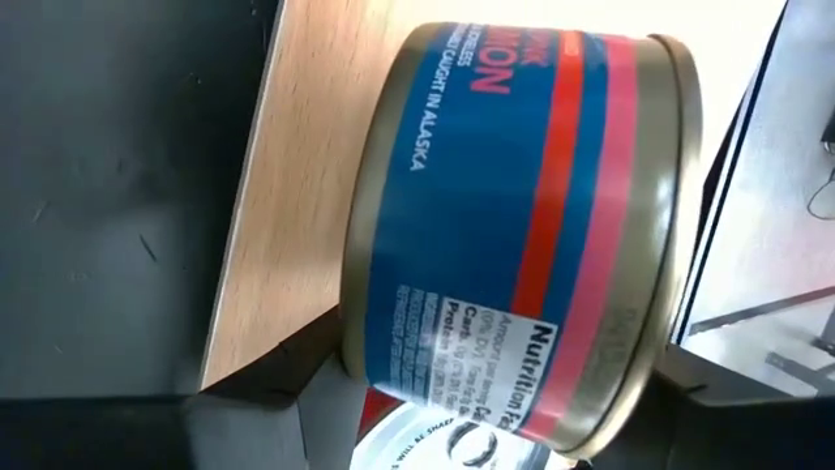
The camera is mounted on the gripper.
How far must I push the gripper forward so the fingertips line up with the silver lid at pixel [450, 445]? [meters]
Looks like 0.020 meters.
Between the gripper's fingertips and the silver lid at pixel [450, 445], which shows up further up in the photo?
In the photo, the gripper's fingertips appear further up.
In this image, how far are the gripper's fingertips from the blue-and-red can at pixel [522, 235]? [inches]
Around 2.0 inches, I'd say.
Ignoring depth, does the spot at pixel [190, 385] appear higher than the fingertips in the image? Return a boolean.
False.
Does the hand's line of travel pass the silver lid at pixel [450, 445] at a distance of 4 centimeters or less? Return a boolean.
false
